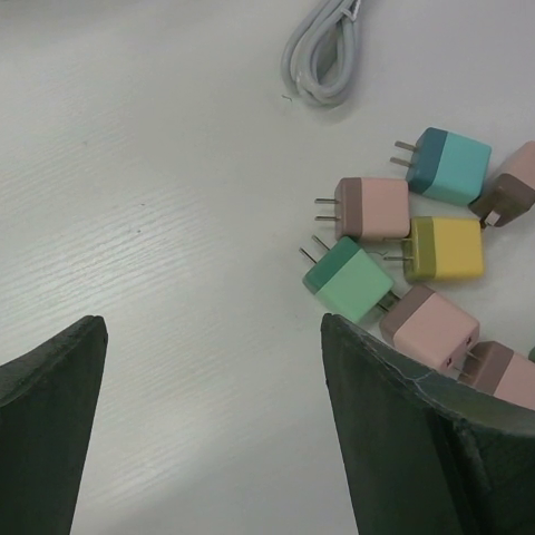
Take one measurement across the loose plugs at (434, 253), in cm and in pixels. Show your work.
True size ≈ 4.0 cm
Edge pixels: (434, 217), (434, 279)
Size in pixels = 279 - 217 = 62 px
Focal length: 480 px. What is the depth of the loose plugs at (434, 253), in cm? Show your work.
Distance = focal length * true size / size in pixels = 480 * 4.0 / 62 = 31.0 cm
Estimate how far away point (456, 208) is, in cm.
34.1
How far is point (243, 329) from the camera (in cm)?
33.5
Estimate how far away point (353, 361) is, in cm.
11.4
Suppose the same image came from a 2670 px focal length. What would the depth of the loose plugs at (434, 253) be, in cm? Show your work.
Distance = focal length * true size / size in pixels = 2670 * 4.0 / 62 = 172.3 cm
